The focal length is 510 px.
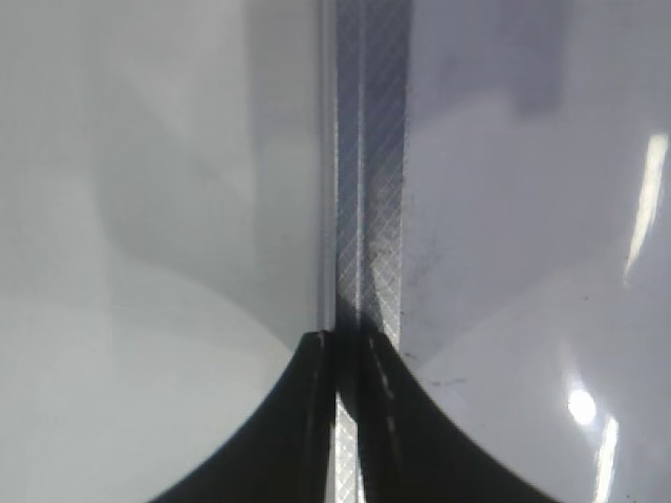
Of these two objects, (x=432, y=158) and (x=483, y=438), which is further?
(x=483, y=438)

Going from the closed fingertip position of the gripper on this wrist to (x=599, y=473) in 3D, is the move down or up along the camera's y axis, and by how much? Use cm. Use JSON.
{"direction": "down", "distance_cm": 3.1}

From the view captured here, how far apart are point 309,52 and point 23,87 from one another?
57 mm

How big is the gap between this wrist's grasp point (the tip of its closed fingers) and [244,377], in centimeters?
2.6

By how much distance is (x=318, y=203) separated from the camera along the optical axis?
0.12 m

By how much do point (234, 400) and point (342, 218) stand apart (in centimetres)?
5.5

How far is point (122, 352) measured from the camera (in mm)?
119

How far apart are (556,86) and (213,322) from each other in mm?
93

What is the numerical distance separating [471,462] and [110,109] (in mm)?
93

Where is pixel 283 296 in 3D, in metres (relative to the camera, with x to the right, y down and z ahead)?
(-0.012, 0.015, 0.123)

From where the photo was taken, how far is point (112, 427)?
0.405ft

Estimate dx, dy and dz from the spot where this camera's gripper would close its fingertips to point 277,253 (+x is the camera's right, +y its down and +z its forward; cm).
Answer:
(-1.6, -3.1, 0.0)

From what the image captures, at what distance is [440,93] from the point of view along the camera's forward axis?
107mm

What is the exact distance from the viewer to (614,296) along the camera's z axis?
12.8cm

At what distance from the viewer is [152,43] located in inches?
4.12

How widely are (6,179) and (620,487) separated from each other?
17.4 cm

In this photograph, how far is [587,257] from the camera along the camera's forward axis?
124mm

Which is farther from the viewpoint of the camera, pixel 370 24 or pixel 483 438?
pixel 483 438

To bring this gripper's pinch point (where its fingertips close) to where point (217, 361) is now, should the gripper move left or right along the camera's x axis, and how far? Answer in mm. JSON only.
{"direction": "left", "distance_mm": 31}

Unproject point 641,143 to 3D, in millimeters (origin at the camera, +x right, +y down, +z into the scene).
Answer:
(69, -21, 118)

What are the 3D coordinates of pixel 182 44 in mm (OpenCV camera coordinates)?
(-31, -39, 106)

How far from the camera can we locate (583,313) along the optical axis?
0.418ft

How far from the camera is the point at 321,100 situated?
0.350 ft

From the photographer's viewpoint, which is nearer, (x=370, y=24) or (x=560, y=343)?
(x=370, y=24)

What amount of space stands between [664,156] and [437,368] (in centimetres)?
7.2
